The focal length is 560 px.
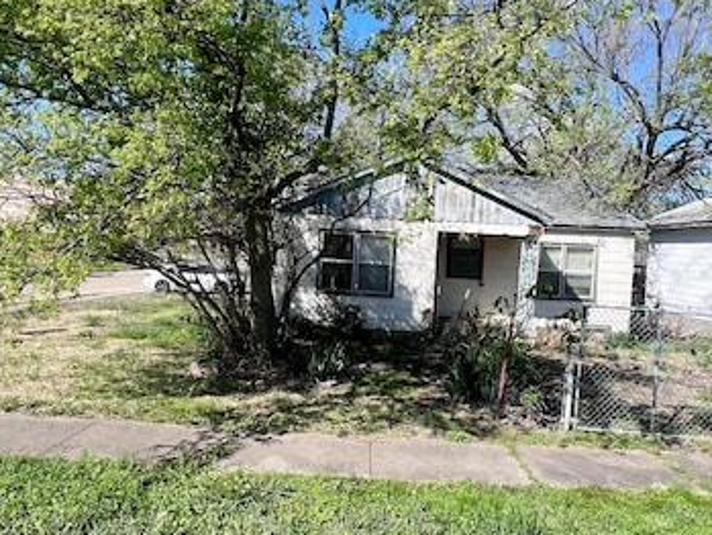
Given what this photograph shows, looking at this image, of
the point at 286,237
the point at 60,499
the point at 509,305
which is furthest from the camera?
the point at 509,305

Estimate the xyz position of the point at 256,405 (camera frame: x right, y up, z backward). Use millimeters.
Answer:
(-1154, -1579, -6498)

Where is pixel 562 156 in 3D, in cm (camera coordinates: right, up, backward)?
(643, 350, -1739)

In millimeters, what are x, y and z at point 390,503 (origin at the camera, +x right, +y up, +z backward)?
(247, -1676, -4049)

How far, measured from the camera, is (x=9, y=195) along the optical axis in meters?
5.29

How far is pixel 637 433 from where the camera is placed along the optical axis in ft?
20.3

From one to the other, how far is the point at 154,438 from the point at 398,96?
4004mm

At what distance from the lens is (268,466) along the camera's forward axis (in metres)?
4.65

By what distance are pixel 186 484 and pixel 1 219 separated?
2.61 metres

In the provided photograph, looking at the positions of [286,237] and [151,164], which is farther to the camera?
[286,237]

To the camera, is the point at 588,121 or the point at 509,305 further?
the point at 588,121

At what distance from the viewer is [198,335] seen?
34.1 feet

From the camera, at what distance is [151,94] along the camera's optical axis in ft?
17.4

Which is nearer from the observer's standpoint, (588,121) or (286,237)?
(286,237)

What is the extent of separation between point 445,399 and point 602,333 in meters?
7.98

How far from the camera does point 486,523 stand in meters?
3.80

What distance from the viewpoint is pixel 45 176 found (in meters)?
4.96

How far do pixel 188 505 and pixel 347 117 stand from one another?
14.8ft

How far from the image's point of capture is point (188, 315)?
515 inches

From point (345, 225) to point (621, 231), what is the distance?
6.89 meters

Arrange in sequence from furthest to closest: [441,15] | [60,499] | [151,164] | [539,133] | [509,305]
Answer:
1. [539,133]
2. [509,305]
3. [441,15]
4. [151,164]
5. [60,499]

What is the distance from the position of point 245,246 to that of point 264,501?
394 cm

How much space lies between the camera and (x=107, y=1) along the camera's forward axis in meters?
4.42
